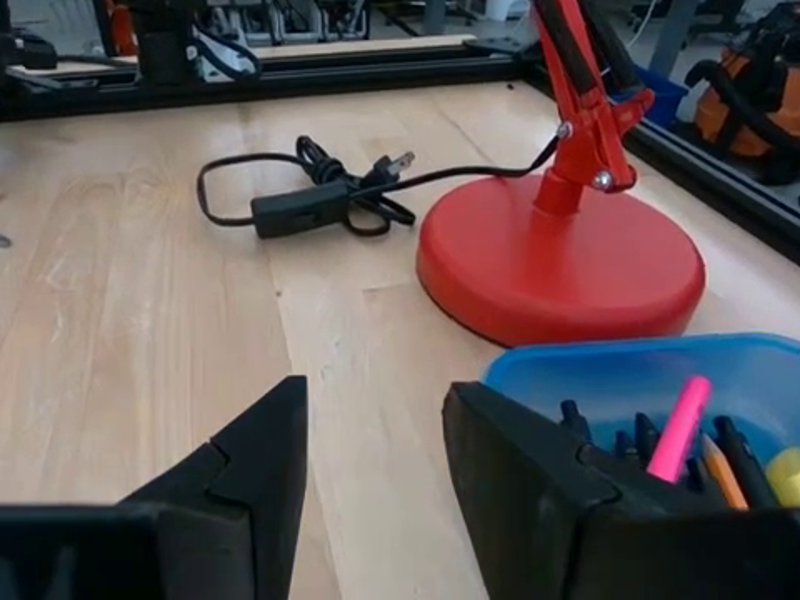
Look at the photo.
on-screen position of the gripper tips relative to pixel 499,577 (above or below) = Above.
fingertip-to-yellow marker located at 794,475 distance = 183mm.
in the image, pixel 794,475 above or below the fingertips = Below.
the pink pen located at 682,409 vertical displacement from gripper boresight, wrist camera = Down 56mm.
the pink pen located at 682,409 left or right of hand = Right.
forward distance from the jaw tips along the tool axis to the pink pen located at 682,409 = 84mm.
